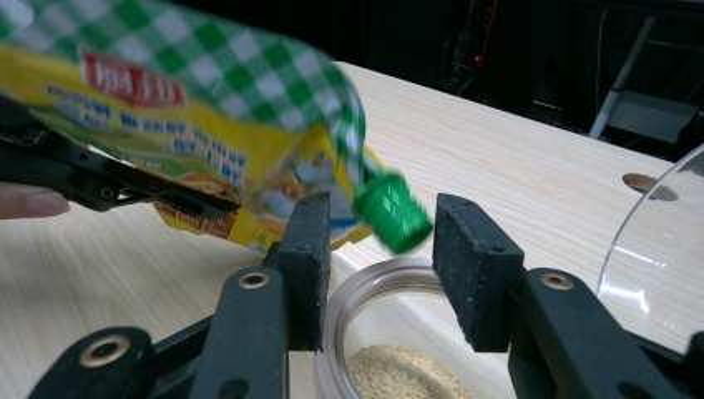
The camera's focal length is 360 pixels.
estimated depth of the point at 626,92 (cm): 138.8
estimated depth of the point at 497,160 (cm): 41.6
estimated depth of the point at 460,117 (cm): 51.2
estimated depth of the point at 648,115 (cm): 135.0
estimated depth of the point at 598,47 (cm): 152.6
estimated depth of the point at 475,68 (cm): 196.0
